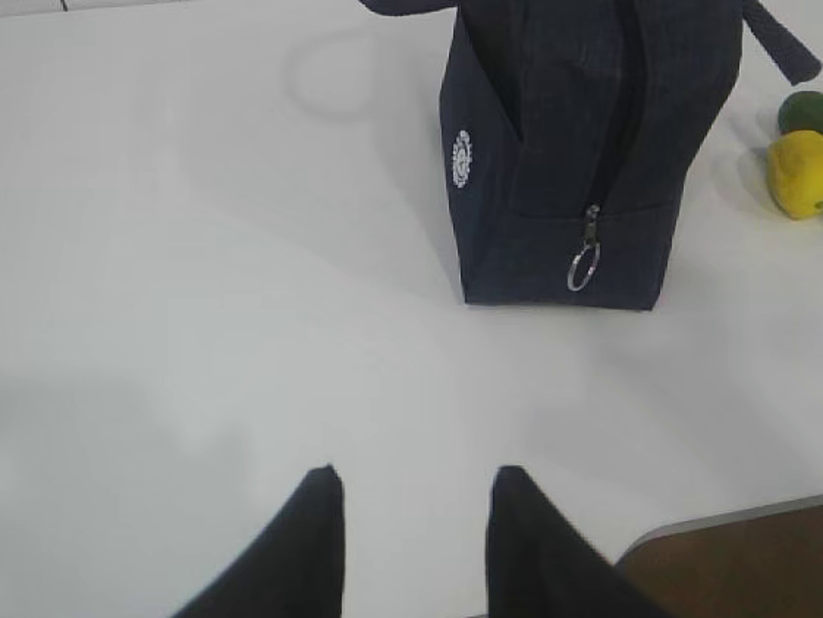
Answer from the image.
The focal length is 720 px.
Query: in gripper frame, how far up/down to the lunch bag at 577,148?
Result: up 2.8 cm
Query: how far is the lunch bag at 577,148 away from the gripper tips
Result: 30.0 cm
